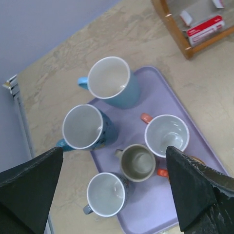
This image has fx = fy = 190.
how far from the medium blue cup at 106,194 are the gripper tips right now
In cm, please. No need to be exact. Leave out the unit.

23

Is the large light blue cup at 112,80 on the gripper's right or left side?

left

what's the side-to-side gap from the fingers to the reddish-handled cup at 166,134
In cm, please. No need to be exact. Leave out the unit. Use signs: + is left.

-9

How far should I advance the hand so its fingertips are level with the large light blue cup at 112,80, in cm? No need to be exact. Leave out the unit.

24

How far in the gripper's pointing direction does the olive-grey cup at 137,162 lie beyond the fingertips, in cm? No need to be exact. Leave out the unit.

11

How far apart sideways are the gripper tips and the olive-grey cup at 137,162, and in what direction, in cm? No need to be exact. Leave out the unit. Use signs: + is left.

-4

